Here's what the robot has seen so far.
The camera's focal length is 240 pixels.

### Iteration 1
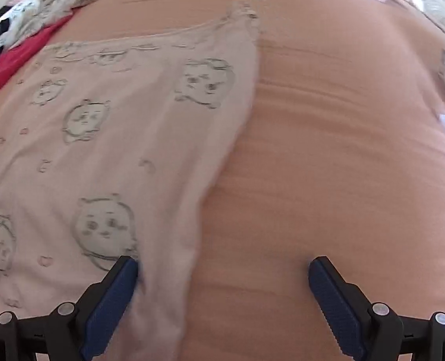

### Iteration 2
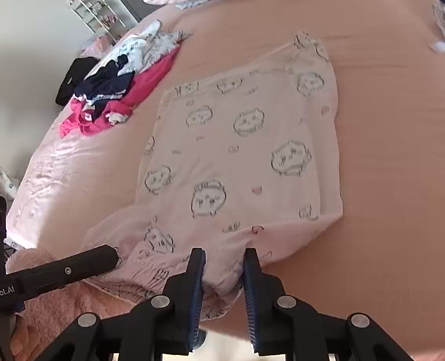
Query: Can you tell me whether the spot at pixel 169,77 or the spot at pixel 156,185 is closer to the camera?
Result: The spot at pixel 156,185.
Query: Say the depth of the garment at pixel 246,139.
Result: 25.7 cm.
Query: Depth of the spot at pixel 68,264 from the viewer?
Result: 14.1 cm.
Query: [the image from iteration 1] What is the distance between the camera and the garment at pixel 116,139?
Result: 13.4 cm.
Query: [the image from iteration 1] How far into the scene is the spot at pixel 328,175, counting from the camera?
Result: 12.7 cm.
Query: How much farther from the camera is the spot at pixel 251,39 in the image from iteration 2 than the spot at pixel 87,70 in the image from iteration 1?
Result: 24.2 cm.
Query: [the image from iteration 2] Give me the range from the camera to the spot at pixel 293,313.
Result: 6.9 cm.
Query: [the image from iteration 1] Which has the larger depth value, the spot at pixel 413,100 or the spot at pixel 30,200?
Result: The spot at pixel 413,100.
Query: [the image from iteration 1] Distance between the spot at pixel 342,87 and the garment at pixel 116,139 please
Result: 17.0 cm.
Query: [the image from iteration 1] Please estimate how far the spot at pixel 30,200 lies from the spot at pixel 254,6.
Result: 31.3 cm.
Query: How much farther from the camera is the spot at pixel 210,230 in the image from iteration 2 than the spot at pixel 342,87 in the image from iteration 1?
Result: 3.7 cm.
